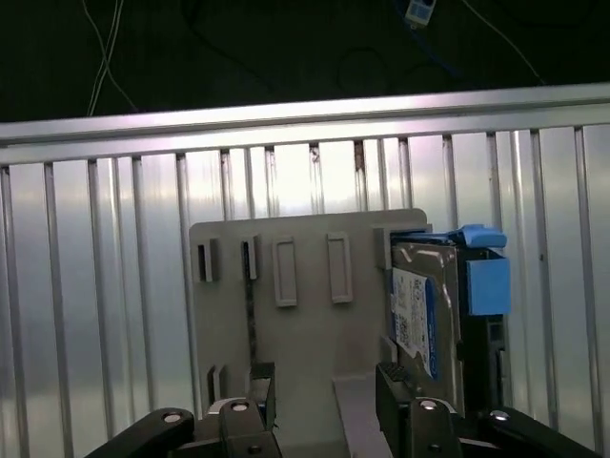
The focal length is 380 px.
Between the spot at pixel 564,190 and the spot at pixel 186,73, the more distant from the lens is the spot at pixel 186,73.
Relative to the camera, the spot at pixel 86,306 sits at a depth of 335 mm.
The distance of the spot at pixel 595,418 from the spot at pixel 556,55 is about 1220 mm.
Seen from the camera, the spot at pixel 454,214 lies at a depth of 339 mm.
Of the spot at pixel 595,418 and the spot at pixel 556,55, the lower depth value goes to the spot at pixel 595,418.
